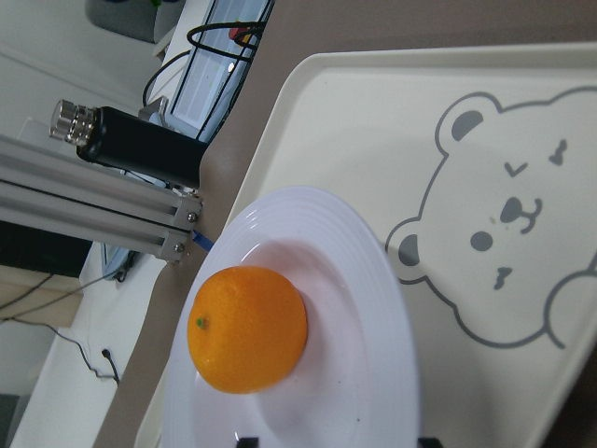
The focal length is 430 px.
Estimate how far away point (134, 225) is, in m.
0.392
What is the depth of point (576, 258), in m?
0.167
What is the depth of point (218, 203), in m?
0.399
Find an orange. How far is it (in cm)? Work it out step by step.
Pixel: (247, 328)
Edge pixels: (248, 266), (248, 393)
Span in the image = 393 - 266 = 127 px
True span ≈ 6.1 cm
Distance from the camera = focal length · true span / span in the image = 430 · 6.1 / 127 = 20.7 cm
